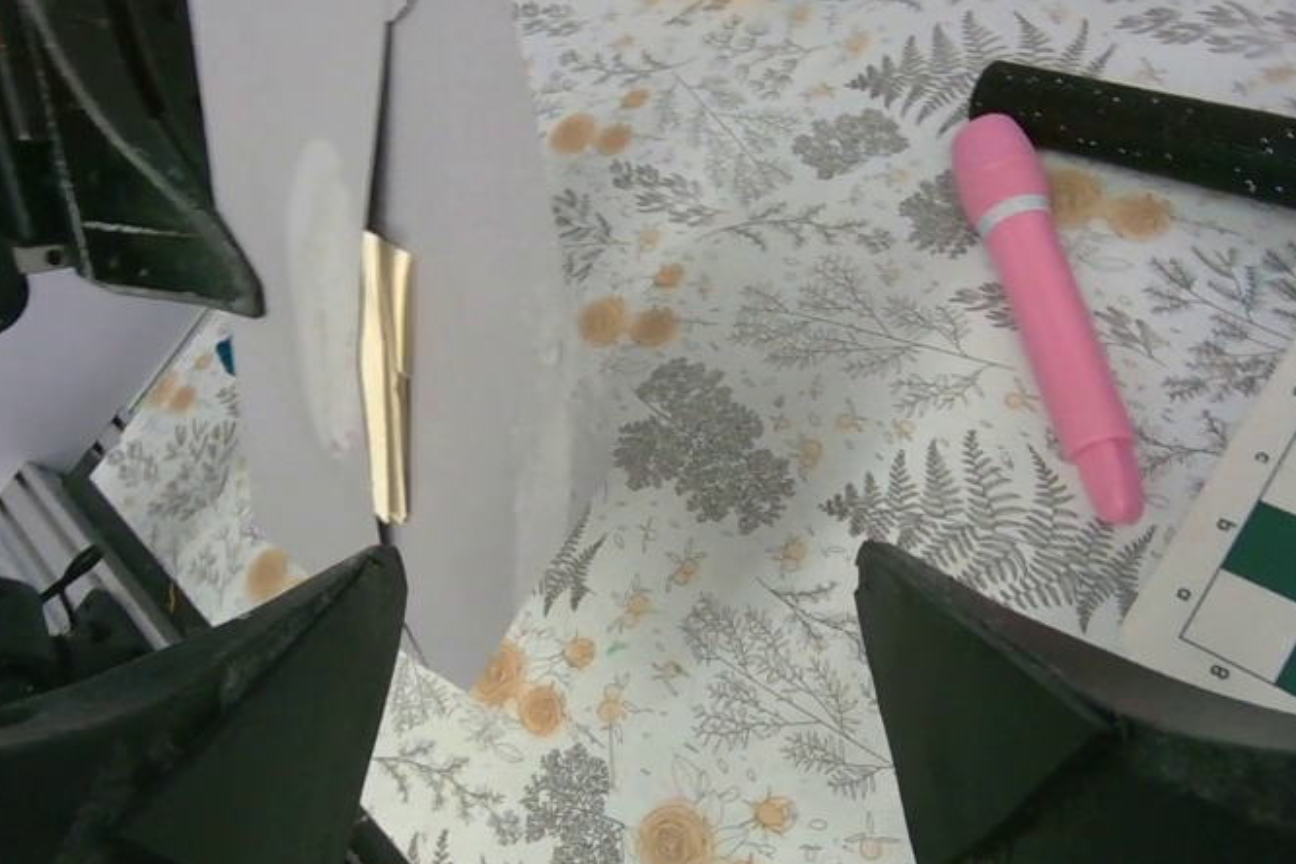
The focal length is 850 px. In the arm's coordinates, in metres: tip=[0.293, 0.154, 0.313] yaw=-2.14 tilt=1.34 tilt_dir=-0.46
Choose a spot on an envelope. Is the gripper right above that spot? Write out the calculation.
Envelope: pixel (294, 39)
Going straight down, the gripper lands at: (889, 746)
Error right in the image ≈ -0.088 m
Error up in the image ≈ 0.151 m
Image right, in the arm's axes = (cos(yaw), sin(yaw)) = (cos(-2.14), sin(-2.14)) = (-0.539, -0.842)
Image up, in the arm's axes = (-sin(yaw), cos(yaw)) = (0.842, -0.539)
Move = error right * image right + error up * image up = -0.088 * (-0.539, -0.842) + 0.151 * (0.842, -0.539) = (0.175, -0.007) m
Goal = tip + move = (0.293, 0.154) + (0.175, -0.007) = (0.468, 0.147) m
Length of the move = sqrt(0.175^2 + (-0.007)^2) = 0.175 m
Lined up (within 0.02 m)? 0.175 >= 0.02, so no
